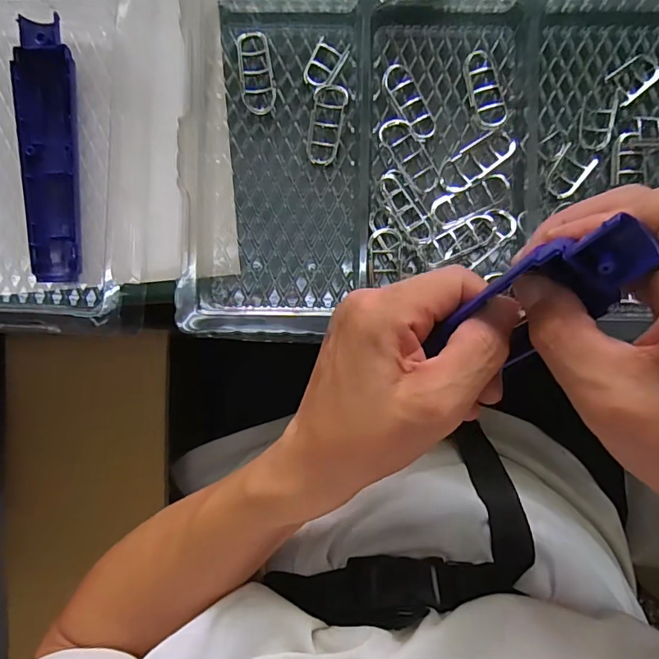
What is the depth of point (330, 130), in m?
0.307
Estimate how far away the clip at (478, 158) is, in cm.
31.0
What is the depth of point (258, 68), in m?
0.307
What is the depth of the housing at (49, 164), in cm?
31.0
